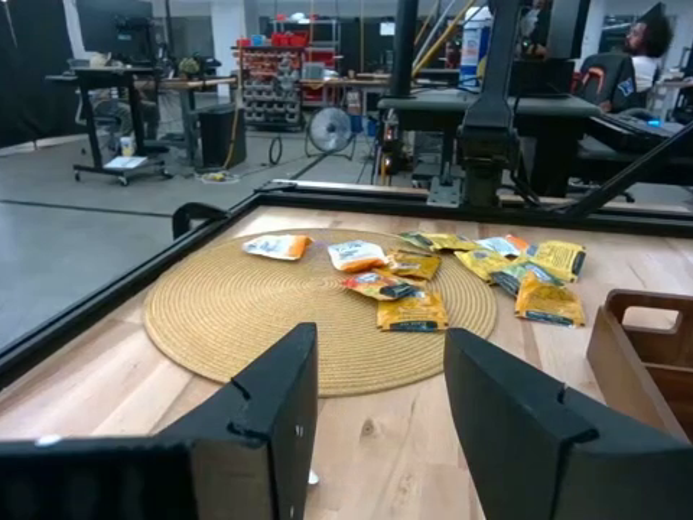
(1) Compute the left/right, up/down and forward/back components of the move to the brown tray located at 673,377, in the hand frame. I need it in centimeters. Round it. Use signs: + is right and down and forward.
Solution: [21, 12, 17]
